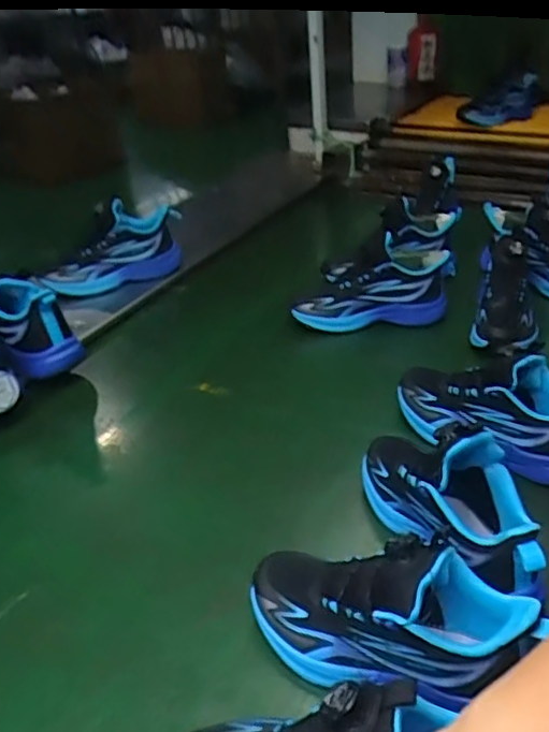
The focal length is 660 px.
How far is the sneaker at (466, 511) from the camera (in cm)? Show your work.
Opposite edges: (361, 461), (546, 561)
Physical size across the view: about 19.3 cm
Size in the image = sqrt((546 - 361)^2 + (561 - 461)^2) = 210 px
Depth = focal length * physical size / size in the image = 660 * 19.3 / 210 = 60.7 cm
